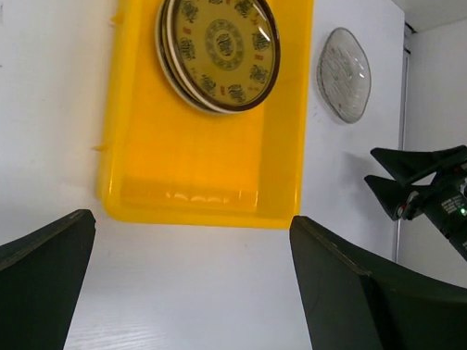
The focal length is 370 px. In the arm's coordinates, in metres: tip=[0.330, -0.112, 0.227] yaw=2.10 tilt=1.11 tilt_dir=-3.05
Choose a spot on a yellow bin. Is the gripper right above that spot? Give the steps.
Yellow bin: at (179, 164)
Where the gripper would land: (40, 209)
Error right in the picture ≈ 0.142 m
Error up in the picture ≈ 0.049 m
Picture right, in the arm's axes = (cos(yaw), sin(yaw)) = (cos(2.10), sin(2.10)) = (-0.505, 0.863)
Picture up, in the arm's axes = (-sin(yaw), cos(yaw)) = (-0.863, -0.505)
Move = error right × picture right + error up × picture up = 0.142 × (-0.505, 0.863) + 0.049 × (-0.863, -0.505) = (-0.114, 0.098) m
Target = tip + move = (0.330, -0.112) + (-0.114, 0.098) = (0.216, -0.014) m
Length of the move = √((-0.114)² + 0.098²) = 0.150 m
Lined up (within 0.02 m)? 0.150 ≥ 0.02, so no
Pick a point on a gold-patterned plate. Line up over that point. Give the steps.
Gold-patterned plate: at (218, 23)
Where the gripper would land: (40, 209)
Error right in the picture ≈ 0.162 m
Error up in the picture ≈ 0.200 m
Picture right, in the arm's axes = (cos(yaw), sin(yaw)) = (cos(2.10), sin(2.10)) = (-0.505, 0.863)
Picture up, in the arm's axes = (-sin(yaw), cos(yaw)) = (-0.863, -0.505)
Move = error right × picture right + error up × picture up = 0.162 × (-0.505, 0.863) + 0.200 × (-0.863, -0.505) = (-0.254, 0.039) m
Target = tip + move = (0.330, -0.112) + (-0.254, 0.039) = (0.076, -0.073) m
Length of the move = √((-0.254)² + 0.039²) = 0.257 m
Lined up before moving (within 0.02 m)? 0.257 ≥ 0.02, so no
